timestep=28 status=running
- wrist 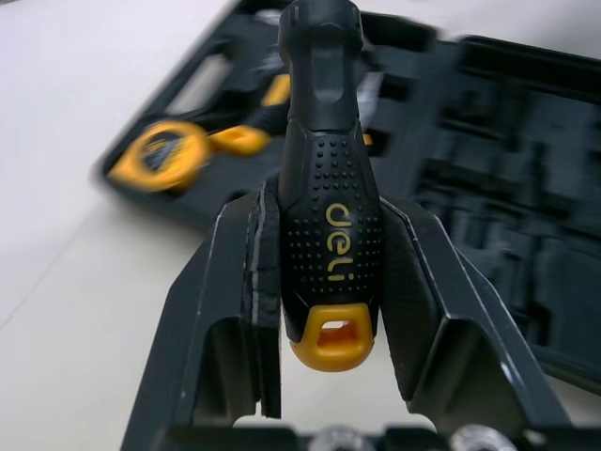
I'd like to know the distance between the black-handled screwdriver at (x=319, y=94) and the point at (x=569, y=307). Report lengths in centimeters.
21.0cm
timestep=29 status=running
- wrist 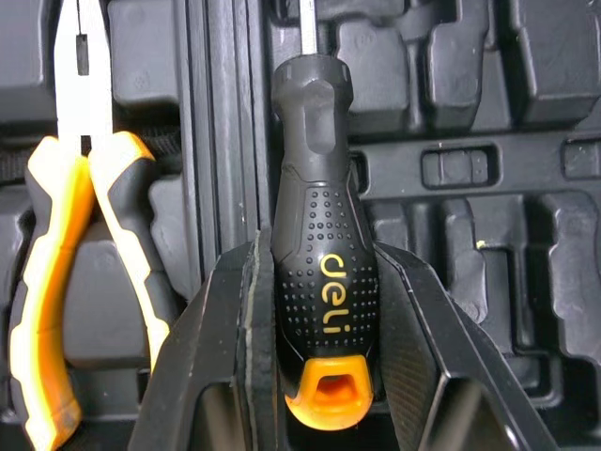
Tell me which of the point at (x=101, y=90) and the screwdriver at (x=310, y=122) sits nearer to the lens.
The screwdriver at (x=310, y=122)
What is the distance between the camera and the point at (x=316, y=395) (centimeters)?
7.8cm
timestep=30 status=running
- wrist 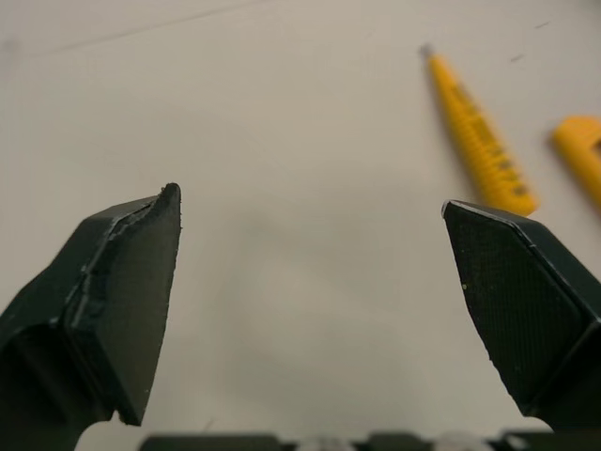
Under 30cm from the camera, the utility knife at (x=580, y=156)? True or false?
True
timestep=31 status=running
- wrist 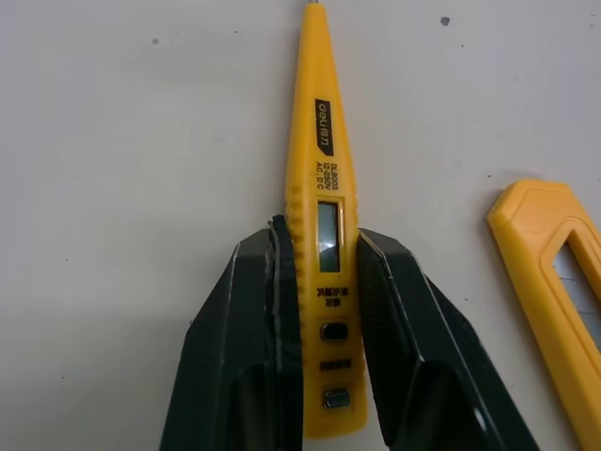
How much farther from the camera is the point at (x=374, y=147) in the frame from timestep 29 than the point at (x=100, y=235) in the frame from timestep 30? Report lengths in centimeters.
5.3cm
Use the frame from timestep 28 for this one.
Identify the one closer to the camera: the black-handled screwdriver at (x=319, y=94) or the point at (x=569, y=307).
The black-handled screwdriver at (x=319, y=94)
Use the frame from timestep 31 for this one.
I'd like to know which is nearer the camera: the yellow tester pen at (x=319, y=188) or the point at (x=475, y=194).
The yellow tester pen at (x=319, y=188)
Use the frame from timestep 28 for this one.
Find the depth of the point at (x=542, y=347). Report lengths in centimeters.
19.7cm
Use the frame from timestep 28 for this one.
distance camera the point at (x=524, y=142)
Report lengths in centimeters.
27.2cm
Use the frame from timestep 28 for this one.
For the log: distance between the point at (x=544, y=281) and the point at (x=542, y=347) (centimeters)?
4.2cm
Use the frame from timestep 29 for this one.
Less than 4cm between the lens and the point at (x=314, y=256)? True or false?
False
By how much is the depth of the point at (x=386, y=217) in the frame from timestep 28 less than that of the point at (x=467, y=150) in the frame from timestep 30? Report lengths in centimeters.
11.9cm
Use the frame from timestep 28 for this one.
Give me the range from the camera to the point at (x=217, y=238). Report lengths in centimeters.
6.7cm
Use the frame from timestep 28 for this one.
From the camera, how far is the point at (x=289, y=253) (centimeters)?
7.7cm
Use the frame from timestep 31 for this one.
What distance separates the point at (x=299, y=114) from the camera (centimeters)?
10.5cm
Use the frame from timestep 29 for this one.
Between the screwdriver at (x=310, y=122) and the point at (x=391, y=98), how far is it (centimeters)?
3.3cm
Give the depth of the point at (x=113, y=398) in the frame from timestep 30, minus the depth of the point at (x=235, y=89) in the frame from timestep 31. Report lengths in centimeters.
-5.9cm
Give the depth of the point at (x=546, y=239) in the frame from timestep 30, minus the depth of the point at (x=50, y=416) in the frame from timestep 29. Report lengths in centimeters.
-3.8cm
